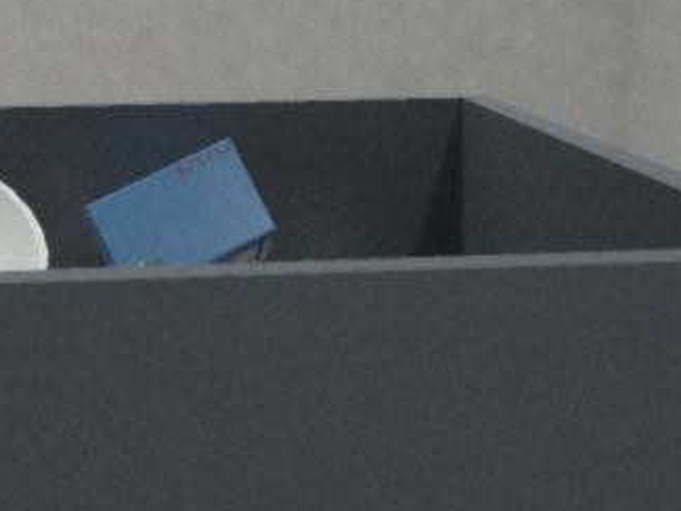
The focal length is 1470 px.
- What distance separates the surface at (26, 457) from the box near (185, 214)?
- Around 26.9 centimeters.
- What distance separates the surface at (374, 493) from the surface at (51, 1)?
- Around 255.3 centimeters.
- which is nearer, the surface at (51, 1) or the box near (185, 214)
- The box near (185, 214) is the nearer one.
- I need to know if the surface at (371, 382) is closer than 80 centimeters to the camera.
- yes
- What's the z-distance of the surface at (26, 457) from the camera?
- Approximately 32.2 centimeters.
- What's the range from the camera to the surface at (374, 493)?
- Around 33.5 centimeters.
